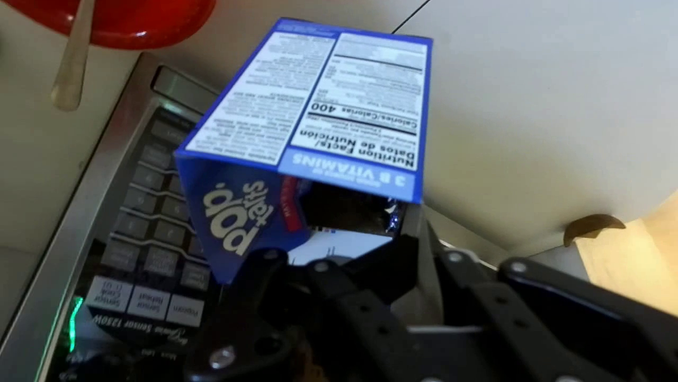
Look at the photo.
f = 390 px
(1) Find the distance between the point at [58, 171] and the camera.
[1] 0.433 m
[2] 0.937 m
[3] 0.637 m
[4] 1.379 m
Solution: 1
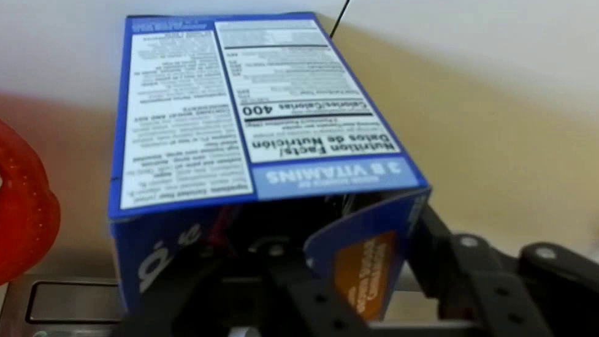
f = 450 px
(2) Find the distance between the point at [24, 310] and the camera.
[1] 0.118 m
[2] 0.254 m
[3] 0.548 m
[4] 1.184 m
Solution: 2
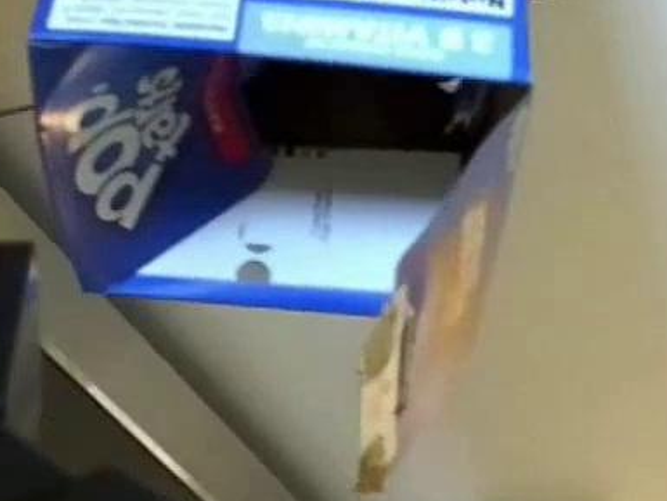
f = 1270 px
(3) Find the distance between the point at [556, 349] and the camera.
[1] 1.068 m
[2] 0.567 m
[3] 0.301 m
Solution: 2
